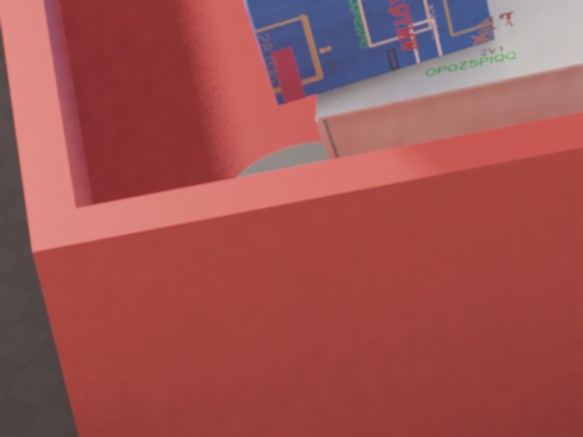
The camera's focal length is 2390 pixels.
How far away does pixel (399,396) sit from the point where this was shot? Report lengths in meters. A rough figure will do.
0.64 m.
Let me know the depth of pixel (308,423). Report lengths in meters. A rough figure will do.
0.64 m.
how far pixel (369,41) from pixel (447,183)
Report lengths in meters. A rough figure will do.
0.08 m.
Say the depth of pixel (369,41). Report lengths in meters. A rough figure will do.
0.65 m.
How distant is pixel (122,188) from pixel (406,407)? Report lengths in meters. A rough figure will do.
0.15 m.
